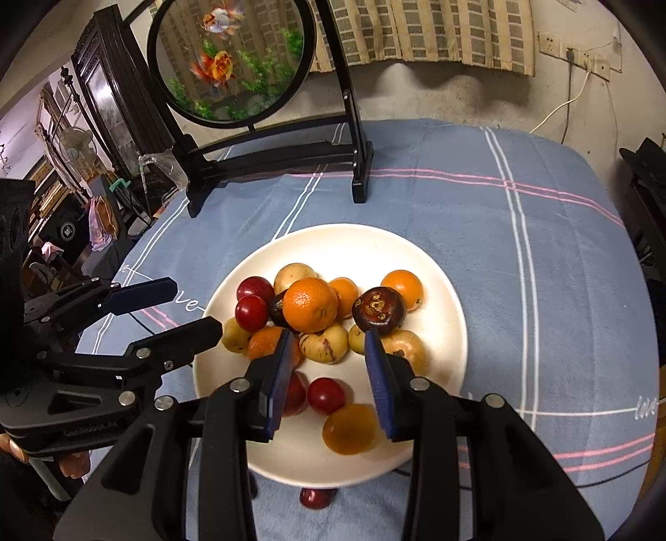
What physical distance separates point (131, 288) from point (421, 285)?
0.743ft

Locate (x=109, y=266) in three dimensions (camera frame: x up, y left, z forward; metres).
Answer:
(0.040, 1.611, 1.360)

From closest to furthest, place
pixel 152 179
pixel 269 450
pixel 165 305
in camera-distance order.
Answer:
pixel 269 450 → pixel 165 305 → pixel 152 179

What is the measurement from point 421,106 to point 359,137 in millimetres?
687

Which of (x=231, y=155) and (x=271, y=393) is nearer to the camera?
(x=271, y=393)

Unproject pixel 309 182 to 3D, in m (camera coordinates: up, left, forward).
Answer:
(0.148, 0.033, 0.408)

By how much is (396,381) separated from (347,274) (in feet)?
0.62

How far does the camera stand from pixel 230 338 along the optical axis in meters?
0.22

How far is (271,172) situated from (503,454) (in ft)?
1.63

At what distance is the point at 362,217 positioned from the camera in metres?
0.33

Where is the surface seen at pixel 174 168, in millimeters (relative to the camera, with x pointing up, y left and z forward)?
(471, 705, 941)

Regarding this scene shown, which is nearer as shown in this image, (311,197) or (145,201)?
(311,197)

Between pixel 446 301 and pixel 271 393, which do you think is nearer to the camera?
pixel 271 393

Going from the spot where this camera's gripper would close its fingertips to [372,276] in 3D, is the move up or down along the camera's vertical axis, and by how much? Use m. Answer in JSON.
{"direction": "up", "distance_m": 0.032}

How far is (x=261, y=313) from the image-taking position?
216 mm

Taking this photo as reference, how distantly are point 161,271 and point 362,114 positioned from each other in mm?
922

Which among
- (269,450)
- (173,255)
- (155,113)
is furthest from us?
(155,113)

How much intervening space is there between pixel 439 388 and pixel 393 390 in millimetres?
15

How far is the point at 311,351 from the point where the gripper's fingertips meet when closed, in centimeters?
7.9

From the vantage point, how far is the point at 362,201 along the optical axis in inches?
13.57

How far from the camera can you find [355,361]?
8.45 inches

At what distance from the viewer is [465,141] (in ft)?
1.17

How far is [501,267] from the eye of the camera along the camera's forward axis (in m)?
0.22

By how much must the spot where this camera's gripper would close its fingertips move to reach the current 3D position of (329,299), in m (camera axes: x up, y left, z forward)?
(0.016, 0.001, 0.063)

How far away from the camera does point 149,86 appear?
0.28 metres

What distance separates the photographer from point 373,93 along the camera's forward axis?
79.7 centimetres

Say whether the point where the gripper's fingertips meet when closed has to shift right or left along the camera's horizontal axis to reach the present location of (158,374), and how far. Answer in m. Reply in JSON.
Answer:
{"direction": "left", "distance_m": 0.076}
